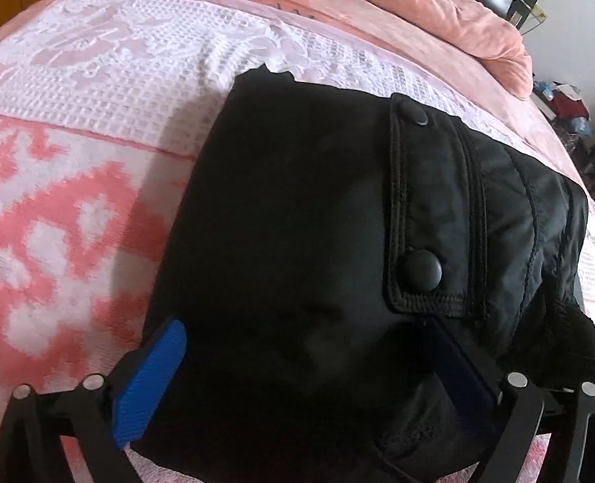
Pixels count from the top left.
I'd like to know which is nearer the camera: the spot at x=392, y=376 or the spot at x=113, y=348.
the spot at x=392, y=376
Which is closer to the camera if you compare the spot at x=51, y=276 and the spot at x=133, y=50?
the spot at x=51, y=276
Which is further into the scene, the spot at x=124, y=12 or the spot at x=117, y=100?
the spot at x=124, y=12
depth from camera for the spot at x=192, y=22
Use cm.
29.5 cm
Can you estimate how far the spot at x=51, y=276 is from the spot at x=124, y=12? Use cm.
37.8 cm
